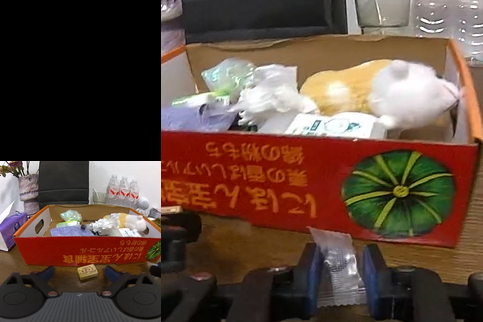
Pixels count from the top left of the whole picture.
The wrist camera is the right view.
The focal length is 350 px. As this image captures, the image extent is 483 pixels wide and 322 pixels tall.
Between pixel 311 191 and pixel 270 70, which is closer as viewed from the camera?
pixel 311 191

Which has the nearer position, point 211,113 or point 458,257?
point 458,257

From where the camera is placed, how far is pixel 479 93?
1.309 feet

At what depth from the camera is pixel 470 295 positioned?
8.3cm

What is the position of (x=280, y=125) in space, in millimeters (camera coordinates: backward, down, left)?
(-249, -25, 29)

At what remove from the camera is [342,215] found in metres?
0.20

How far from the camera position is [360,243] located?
0.677 ft

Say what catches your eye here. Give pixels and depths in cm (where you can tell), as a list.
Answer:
- red box (264,187): 20.5 cm
- clear sachet (339,261)

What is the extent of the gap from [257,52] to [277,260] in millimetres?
276

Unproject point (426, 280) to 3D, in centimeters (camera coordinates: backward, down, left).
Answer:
(-8.7, 3.2, -2.7)

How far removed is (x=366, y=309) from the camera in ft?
0.55

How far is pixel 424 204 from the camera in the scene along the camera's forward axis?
18.1cm

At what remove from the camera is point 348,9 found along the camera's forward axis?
55.6 centimetres

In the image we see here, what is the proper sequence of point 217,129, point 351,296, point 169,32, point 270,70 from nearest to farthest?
1. point 351,296
2. point 270,70
3. point 217,129
4. point 169,32

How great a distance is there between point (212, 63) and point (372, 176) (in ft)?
1.07

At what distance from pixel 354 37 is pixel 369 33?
0.17 metres

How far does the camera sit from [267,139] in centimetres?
18.4

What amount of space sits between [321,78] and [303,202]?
13.8 cm
